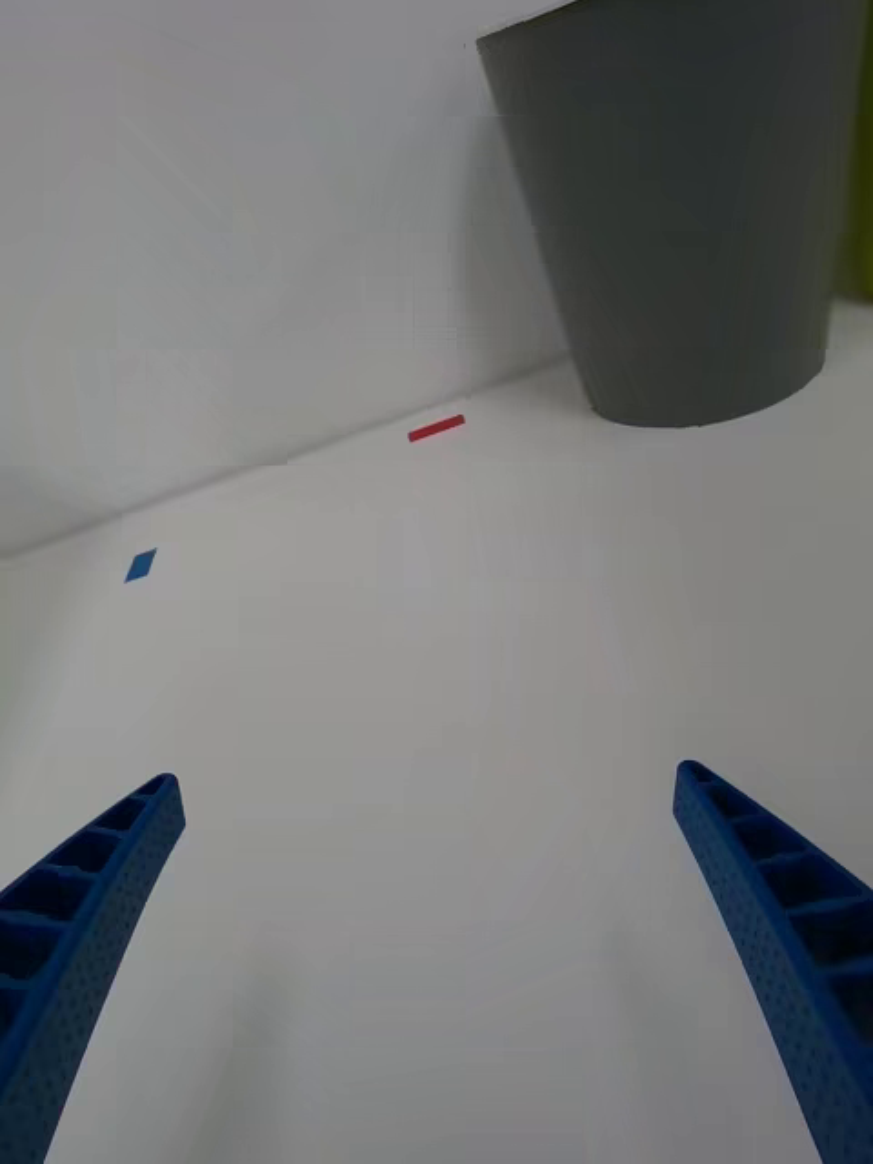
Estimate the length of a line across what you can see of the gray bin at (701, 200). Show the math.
Physical size ≈ 17.1 cm
Edge pixels: (530, 214), (842, 214)
Size in pixels = 842 − 530 = 312 px
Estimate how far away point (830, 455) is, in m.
0.379
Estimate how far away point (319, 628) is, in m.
0.395
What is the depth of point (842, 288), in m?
0.535
